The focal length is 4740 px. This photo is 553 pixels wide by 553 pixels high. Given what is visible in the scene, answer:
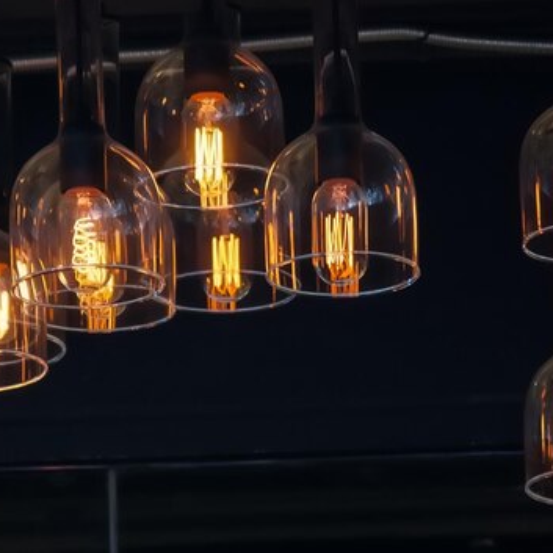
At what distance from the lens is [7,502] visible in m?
8.12

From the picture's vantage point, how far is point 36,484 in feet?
26.6

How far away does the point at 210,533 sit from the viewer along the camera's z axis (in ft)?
26.6

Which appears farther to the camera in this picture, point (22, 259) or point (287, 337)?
point (287, 337)

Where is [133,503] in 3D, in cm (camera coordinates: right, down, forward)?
(-24, 39, 810)

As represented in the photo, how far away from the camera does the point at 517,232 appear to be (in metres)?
8.13

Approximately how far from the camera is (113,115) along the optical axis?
5627 millimetres

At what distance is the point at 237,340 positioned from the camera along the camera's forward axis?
8124mm

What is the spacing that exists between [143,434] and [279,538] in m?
0.29

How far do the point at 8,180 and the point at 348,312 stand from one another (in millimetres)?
2360

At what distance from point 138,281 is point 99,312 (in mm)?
220

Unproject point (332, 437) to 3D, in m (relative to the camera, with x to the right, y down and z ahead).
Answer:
(0.10, 0.28, 8.11)

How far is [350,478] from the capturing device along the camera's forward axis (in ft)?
26.6

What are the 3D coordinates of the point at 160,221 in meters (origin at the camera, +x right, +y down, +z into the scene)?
(-0.12, -0.06, 5.08)

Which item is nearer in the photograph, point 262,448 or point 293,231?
point 293,231

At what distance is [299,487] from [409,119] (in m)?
0.66

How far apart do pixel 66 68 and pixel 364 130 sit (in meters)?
0.33

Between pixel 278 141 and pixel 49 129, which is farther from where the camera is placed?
pixel 49 129

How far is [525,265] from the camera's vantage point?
8123 millimetres

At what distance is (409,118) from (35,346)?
2.68m

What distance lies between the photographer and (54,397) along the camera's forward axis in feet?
26.6
